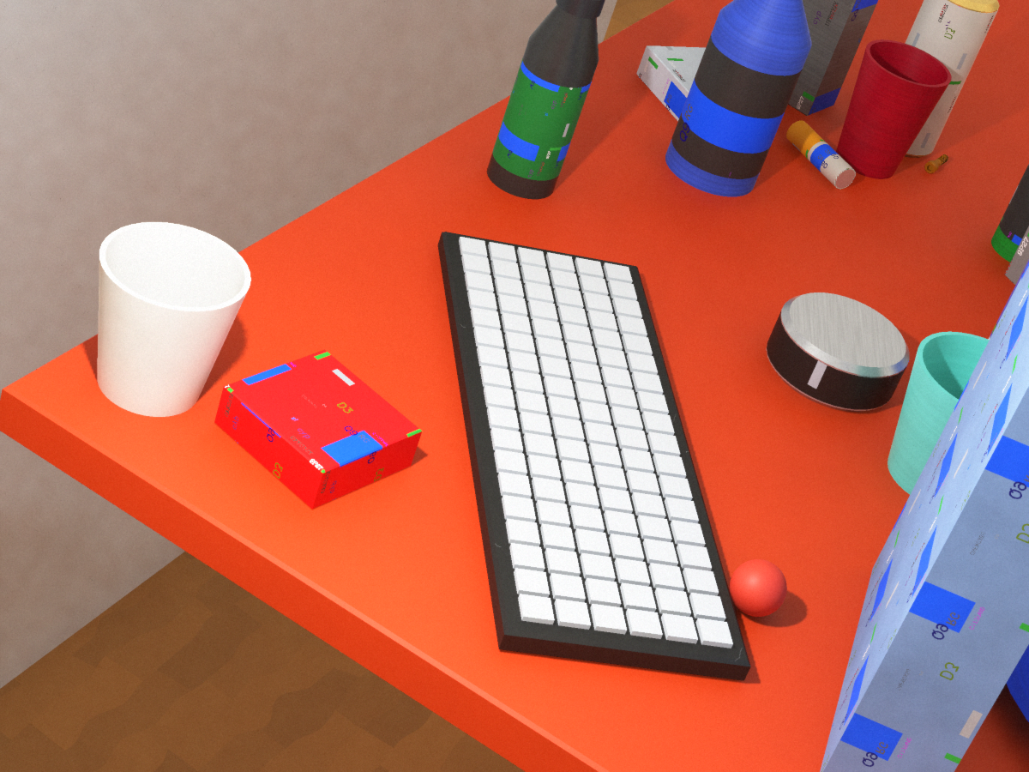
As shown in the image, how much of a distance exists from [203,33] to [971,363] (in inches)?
32.09

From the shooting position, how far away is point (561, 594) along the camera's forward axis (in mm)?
1044

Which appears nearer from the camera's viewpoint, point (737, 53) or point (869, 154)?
point (737, 53)

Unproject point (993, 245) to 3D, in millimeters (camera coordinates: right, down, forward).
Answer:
(350, -102, 1521)

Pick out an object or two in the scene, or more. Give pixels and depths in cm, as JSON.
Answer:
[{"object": "cup", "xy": [157, 337], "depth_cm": 105.2}, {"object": "bottle", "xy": [546, 100], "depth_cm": 134.3}]

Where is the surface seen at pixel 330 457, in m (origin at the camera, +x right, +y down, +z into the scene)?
(-0.094, 0.037, 1.065)

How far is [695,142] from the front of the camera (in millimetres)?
1451

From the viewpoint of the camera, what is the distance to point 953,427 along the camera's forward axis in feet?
3.51

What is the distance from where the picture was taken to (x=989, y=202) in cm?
157.9

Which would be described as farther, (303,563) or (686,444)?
(686,444)

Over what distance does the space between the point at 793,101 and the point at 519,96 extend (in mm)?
337

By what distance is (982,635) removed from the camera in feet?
3.09

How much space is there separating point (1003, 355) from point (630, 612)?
224 mm

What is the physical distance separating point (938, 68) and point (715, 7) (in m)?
0.25

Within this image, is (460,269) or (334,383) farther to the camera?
(460,269)

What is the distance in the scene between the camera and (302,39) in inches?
76.97

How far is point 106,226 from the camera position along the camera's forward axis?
1.81 meters

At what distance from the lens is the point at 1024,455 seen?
35.03 inches
